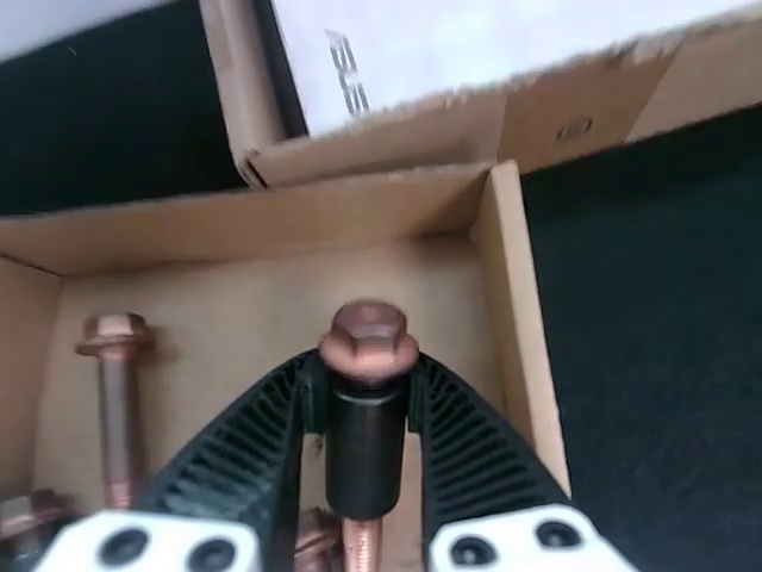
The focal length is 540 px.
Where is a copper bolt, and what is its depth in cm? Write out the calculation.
Position in the image: (114, 336)
Edge pixels: (105, 486), (116, 313)
Span in pixels = sqrt((116 - 105)^2 + (486 - 313)^2) = 173 px
Actual span ≈ 5.1 cm
Depth = focal length * actual span / span in pixels = 540 * 5.1 / 173 = 15.9 cm
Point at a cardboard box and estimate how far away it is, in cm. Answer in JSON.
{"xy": [239, 277], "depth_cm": 18.5}
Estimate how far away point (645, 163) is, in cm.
17.1
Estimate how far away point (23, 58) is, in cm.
23.8
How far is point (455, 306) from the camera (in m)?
0.168
